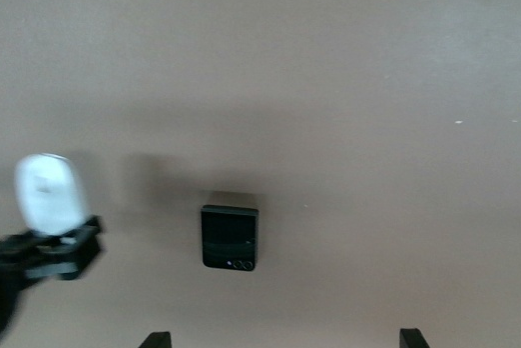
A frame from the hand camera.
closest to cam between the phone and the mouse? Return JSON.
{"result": "mouse"}

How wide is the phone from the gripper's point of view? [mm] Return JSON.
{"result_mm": 70}

